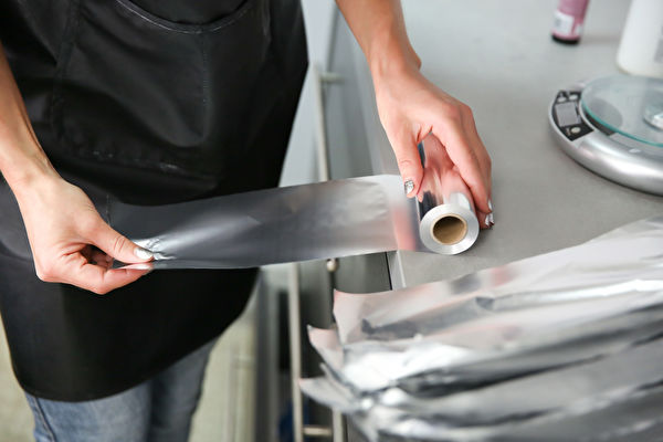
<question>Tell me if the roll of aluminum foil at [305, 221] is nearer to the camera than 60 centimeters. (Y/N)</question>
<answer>N</answer>
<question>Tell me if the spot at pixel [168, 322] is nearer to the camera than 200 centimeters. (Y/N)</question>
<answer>Y</answer>
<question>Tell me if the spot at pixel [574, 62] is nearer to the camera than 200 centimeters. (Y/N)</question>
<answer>Y</answer>
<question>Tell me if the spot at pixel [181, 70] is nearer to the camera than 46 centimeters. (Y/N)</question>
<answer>N</answer>
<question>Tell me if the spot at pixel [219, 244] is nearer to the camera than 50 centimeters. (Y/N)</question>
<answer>N</answer>
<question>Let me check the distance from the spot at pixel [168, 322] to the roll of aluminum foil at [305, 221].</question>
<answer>23 centimeters</answer>
